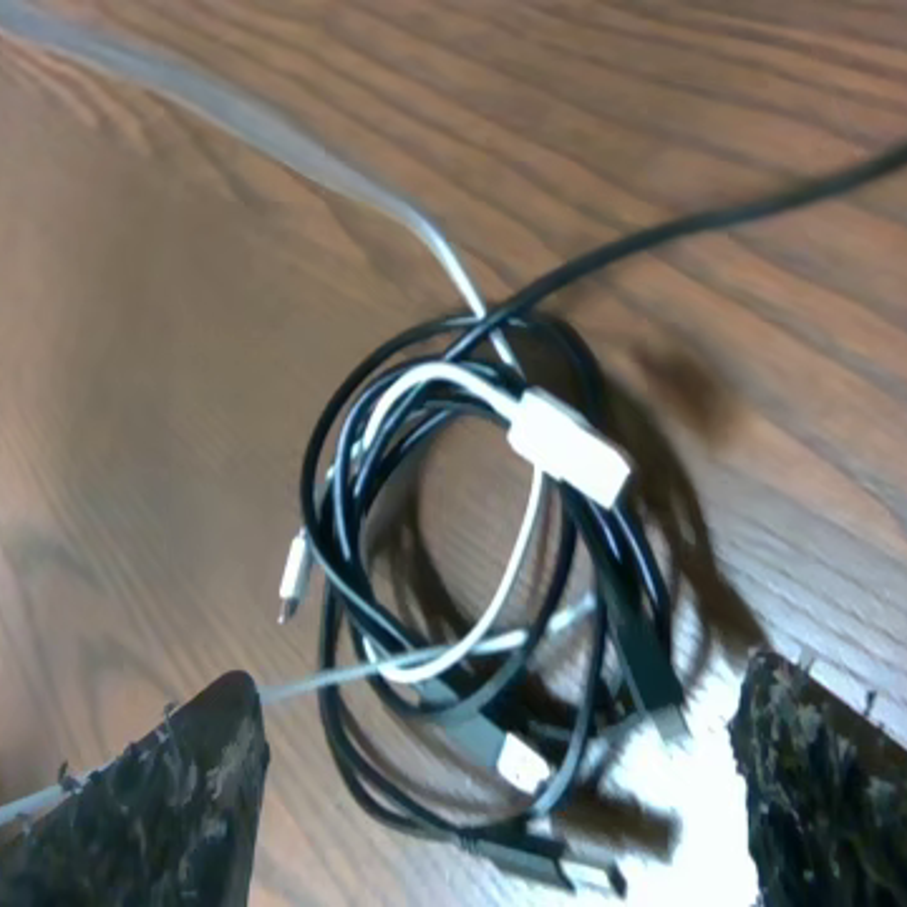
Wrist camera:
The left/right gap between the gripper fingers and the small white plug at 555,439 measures 1.6 cm to the right.
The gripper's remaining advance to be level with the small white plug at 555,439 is 8.8 cm.
